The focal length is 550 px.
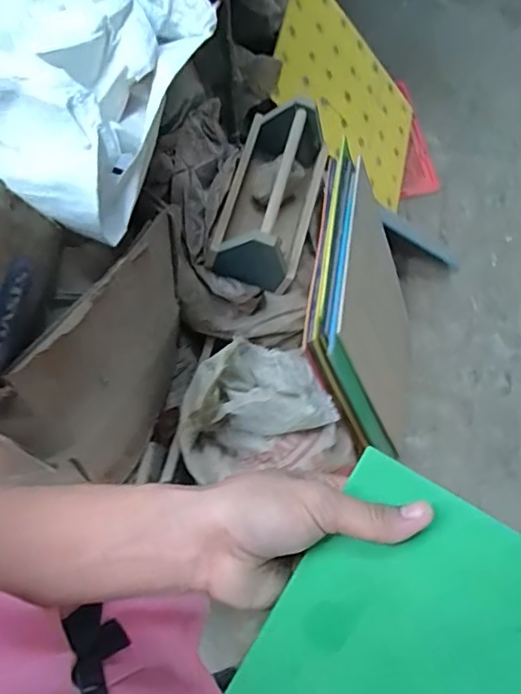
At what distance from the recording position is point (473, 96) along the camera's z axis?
6.276ft

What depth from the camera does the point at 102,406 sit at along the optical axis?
0.82 meters

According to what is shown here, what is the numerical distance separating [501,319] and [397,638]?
147.7 centimetres

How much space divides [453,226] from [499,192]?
0.21m

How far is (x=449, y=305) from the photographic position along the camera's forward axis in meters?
1.60

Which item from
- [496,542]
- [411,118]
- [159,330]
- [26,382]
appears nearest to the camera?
[496,542]

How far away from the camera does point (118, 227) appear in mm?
720

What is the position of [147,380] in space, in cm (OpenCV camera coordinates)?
(-19.2, 5.7, 93.7)

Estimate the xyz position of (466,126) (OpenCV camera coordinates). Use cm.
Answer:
(69.4, -74.2, 185.0)

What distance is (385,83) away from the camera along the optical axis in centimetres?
169.5

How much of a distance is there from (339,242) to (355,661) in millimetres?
806

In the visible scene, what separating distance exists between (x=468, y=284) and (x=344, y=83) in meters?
0.68

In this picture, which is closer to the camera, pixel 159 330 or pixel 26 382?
pixel 26 382

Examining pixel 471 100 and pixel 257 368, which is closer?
pixel 257 368

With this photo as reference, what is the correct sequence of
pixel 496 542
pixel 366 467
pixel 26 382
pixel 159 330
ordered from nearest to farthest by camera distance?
pixel 496 542 → pixel 366 467 → pixel 26 382 → pixel 159 330

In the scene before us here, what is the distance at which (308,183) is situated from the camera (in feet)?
3.57

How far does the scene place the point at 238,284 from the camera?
3.212 feet

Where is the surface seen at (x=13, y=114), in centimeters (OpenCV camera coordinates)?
(-28.8, -27.1, 64.2)

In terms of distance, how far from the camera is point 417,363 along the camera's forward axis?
1.52 metres

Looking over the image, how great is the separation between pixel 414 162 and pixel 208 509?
1720 mm

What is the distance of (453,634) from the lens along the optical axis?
0.26m

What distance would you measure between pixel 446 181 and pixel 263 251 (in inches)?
44.88
